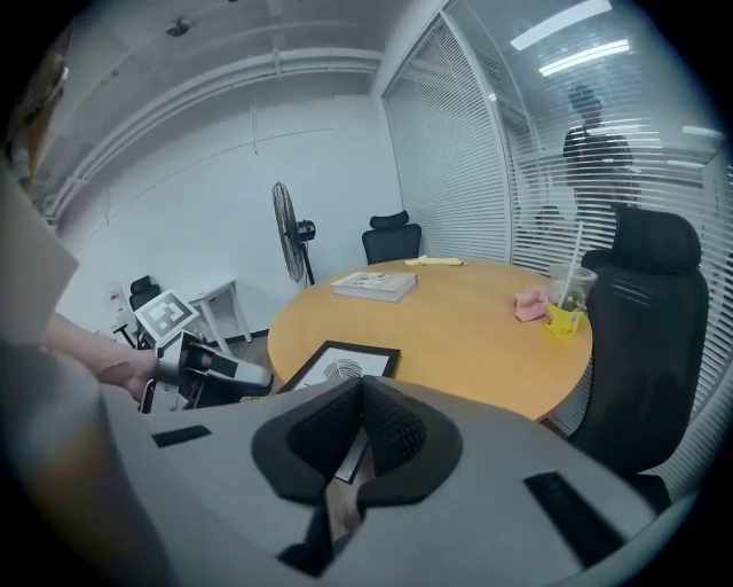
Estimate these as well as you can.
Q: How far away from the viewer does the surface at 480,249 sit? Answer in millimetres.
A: Around 881 mm.
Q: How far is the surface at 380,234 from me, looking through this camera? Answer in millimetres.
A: About 1456 mm from the camera.
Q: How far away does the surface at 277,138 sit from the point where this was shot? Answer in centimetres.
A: The camera is 132.7 cm from the surface at 277,138.
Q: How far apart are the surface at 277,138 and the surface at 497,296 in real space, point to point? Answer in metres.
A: Just about 2.222 m.
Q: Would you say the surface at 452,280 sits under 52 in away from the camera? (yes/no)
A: Yes
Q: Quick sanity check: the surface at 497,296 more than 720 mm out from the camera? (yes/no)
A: No
